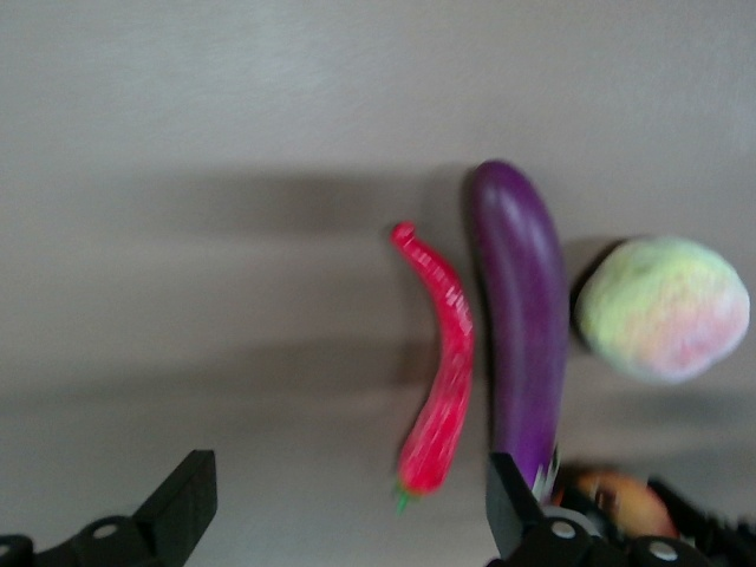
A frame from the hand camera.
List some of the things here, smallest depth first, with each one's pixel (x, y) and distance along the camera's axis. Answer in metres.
1. green and pink peach: [666, 310], 0.220 m
2. purple eggplant: [521, 259], 0.224 m
3. red chili pepper: [425, 457], 0.264 m

